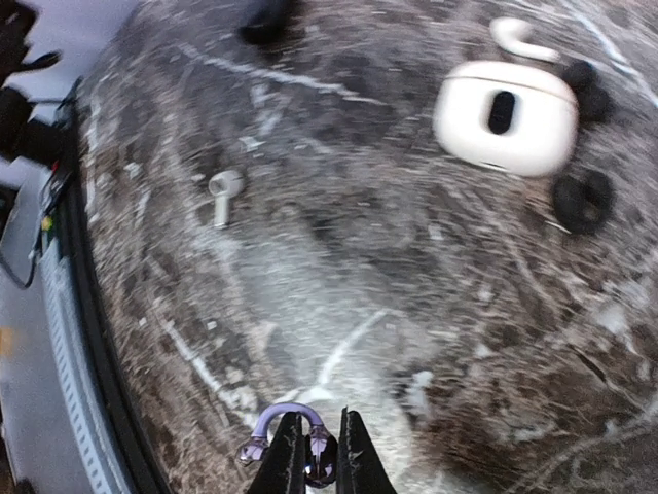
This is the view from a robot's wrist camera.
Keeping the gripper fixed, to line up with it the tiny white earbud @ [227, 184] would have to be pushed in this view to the right.
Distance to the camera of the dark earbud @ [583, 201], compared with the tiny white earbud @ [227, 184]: closer.
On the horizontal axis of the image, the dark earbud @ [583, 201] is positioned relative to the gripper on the right.
